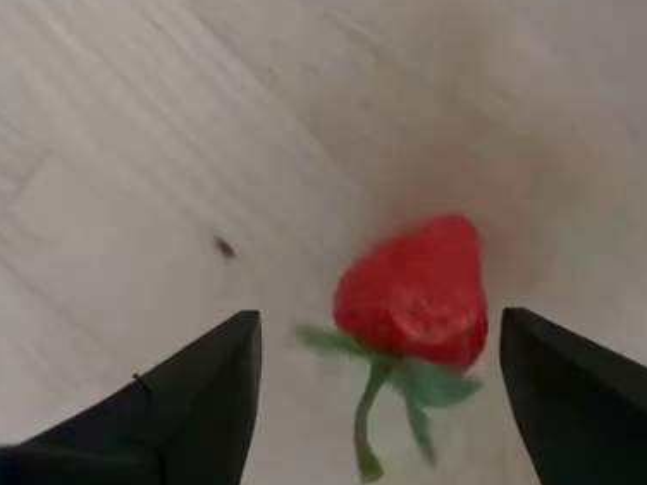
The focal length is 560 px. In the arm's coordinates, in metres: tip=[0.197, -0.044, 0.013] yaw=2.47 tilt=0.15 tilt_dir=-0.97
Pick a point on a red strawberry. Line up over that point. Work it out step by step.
Red strawberry: at (429, 274)
Spot straight below the gripper: (386, 275)
Offset right in the picture ≈ 0.010 m
Offset up in the picture ≈ 0.010 m
Picture right, in the arm's axes = (cos(yaw), sin(yaw)) = (cos(2.47), sin(2.47)) = (-0.783, 0.622)
Picture up, in the arm's axes = (-sin(yaw), cos(yaw)) = (-0.622, -0.783)
Move = offset right · picture right + offset up · picture up = 0.010 · (-0.783, 0.622) + 0.010 · (-0.622, -0.783) = (-0.014, -0.002) m
New position = tip + move = (0.197, -0.044) + (-0.014, -0.002) = (0.183, -0.046) m
Distance to move = √((-0.014)² + (-0.002)²) = 0.014 m
Lined up before the move (within 0.02 m)? 0.014 < 0.02, so yes
